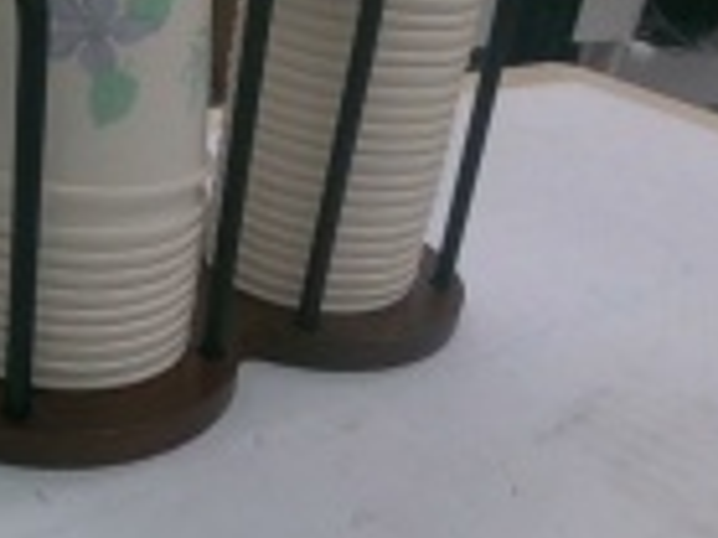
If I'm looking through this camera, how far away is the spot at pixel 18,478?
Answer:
11 inches
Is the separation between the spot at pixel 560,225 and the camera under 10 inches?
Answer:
no
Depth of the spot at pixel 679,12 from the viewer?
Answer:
157 inches
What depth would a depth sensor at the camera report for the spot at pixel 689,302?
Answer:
18 inches
